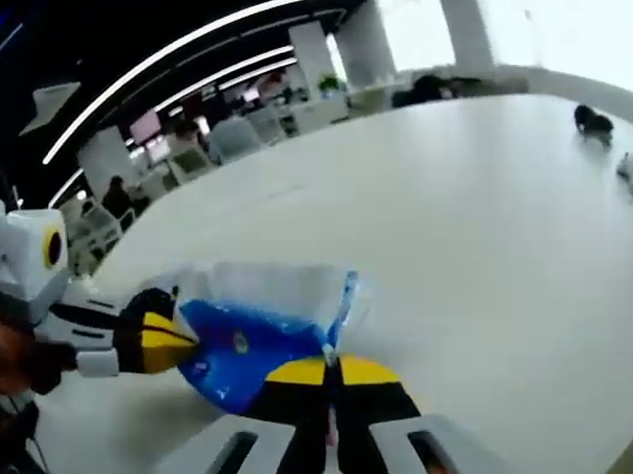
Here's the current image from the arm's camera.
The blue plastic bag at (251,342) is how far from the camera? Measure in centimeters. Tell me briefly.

From the lens, the blue plastic bag at (251,342) is about 15 cm away.

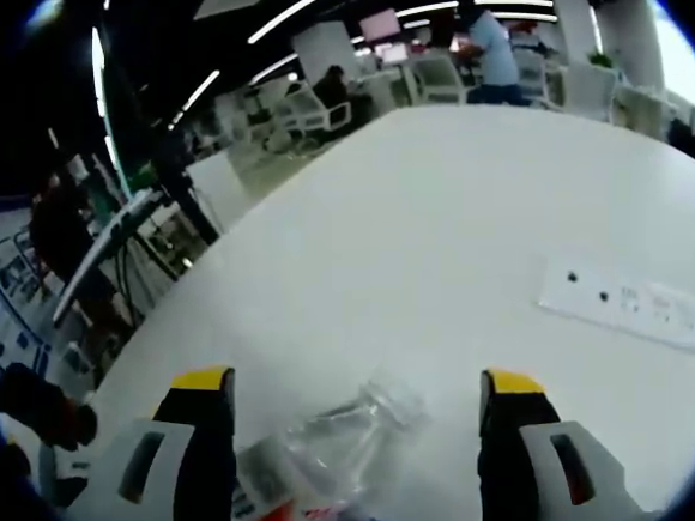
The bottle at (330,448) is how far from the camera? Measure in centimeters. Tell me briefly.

From the lens, the bottle at (330,448) is about 13 cm away.

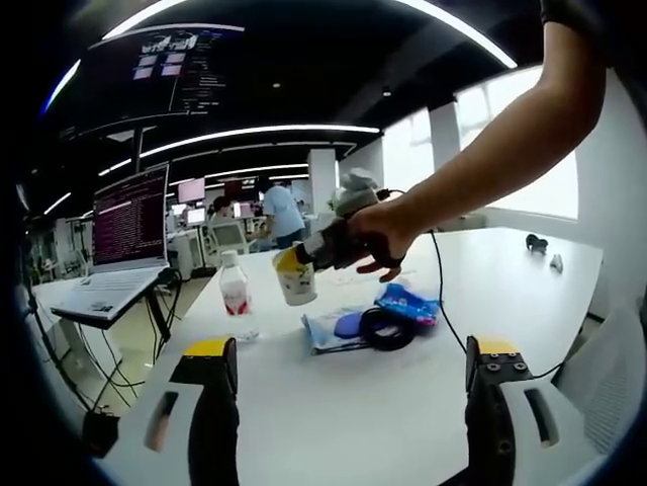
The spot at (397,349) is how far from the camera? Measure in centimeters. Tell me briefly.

From the lens, the spot at (397,349) is about 33 cm away.

